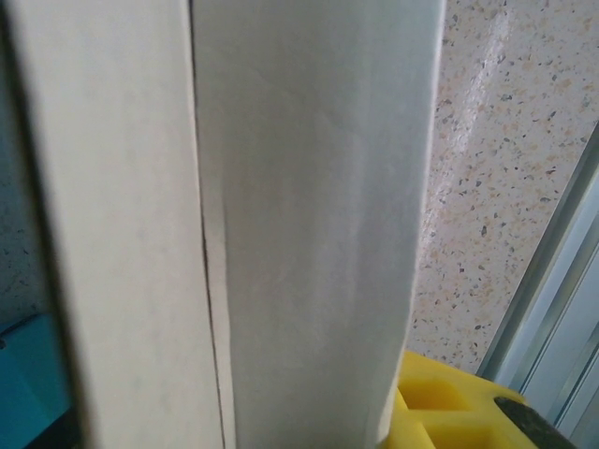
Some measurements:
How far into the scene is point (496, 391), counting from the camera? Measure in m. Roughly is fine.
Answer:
0.07 m
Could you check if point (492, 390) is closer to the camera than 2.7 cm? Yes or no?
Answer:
no
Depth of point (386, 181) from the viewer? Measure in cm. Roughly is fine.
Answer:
5 cm
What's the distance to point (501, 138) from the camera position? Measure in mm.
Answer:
172 mm
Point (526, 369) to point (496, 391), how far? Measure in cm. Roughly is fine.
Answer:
17 cm
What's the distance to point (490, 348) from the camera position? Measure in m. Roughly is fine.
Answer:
0.20 m
